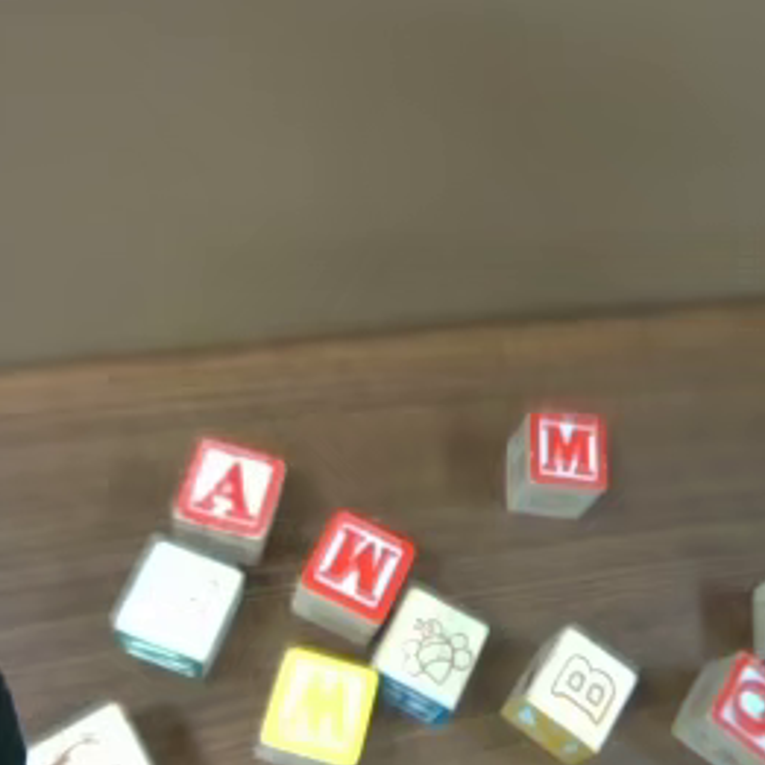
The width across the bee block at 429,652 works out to 0.030 m.
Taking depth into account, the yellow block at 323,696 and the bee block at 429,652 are 0.036 m apart.
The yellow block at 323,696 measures 0.029 m across.
